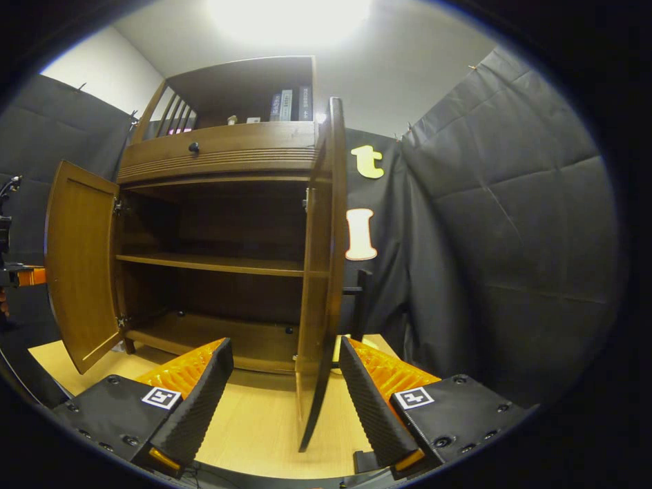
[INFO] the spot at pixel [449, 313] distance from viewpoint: 32 inches
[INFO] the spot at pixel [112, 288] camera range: 15 inches
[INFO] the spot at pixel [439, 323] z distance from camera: 34 inches
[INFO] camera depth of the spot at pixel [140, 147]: 16 inches
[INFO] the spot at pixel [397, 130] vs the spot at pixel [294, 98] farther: The spot at pixel [397, 130]
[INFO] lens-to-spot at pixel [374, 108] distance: 56 inches
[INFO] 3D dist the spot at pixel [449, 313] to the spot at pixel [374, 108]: 65 inches
